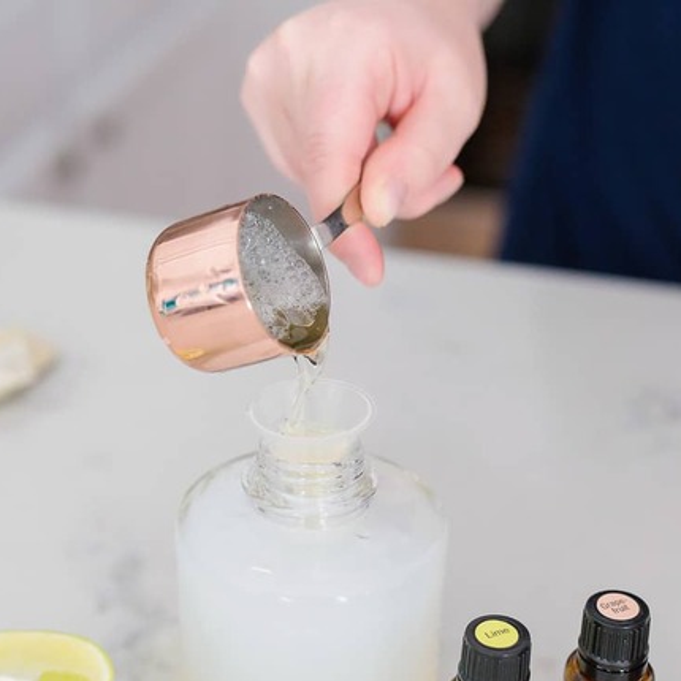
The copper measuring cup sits 60.7 cm from the camera.
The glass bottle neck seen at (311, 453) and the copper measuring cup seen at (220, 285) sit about 6.6 cm from each other.
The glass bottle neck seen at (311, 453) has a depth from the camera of 64.2 cm.
